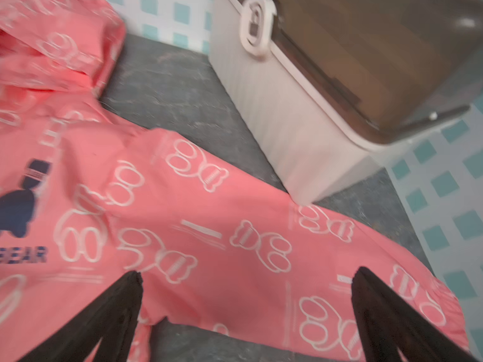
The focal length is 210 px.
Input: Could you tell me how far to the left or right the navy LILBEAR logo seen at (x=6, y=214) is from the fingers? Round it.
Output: left 20 centimeters
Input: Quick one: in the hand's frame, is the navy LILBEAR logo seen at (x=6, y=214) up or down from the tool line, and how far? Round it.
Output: down 2 centimeters
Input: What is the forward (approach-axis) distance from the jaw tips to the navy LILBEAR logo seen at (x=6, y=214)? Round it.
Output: 8 centimeters
